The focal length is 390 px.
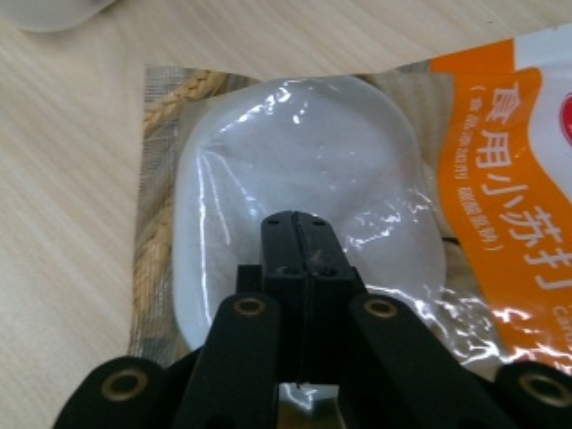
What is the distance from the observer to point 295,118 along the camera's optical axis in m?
0.13

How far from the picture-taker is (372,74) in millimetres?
163

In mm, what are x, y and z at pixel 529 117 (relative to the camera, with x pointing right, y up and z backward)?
(95, 38, -159)

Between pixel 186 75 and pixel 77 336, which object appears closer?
pixel 77 336

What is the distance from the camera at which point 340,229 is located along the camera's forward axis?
0.403 feet

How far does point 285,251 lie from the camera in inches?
3.38

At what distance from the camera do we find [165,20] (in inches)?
6.00

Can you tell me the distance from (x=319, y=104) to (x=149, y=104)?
6.3cm

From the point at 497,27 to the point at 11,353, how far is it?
0.23 meters

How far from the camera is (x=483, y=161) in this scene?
14.2cm

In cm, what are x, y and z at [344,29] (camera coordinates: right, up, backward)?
(2.5, 7.9, -16.9)

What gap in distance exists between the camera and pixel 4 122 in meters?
0.13

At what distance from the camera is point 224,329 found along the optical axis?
0.06 m

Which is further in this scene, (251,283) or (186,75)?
(186,75)

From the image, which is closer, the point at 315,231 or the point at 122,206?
the point at 315,231

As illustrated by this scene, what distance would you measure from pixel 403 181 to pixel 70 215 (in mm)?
113

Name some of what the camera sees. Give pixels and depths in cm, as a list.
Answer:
- white pouch (304,195): 12.5 cm

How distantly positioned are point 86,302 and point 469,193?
13.2cm
